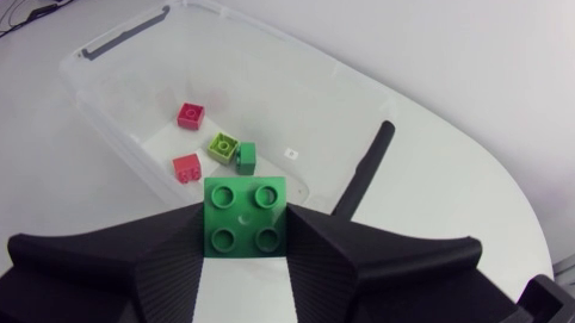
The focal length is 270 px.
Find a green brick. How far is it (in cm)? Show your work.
Position in the image: (245, 215)
Endpoints: (245, 175), (245, 258)
Size in the image = 258 - 175 = 83 px
Real size ≈ 3.0 cm
Depth = focal length · real size / size in the image = 270 · 3.0 / 83 = 9.8 cm
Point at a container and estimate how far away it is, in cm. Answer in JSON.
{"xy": [117, 50], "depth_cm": 26.8}
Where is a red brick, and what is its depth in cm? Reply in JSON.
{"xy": [191, 116], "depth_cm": 38.4}
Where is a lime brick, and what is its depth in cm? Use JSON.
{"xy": [224, 146], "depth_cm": 36.3}
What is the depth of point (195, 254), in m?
0.078
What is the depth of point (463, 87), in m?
0.413
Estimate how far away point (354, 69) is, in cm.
54.0
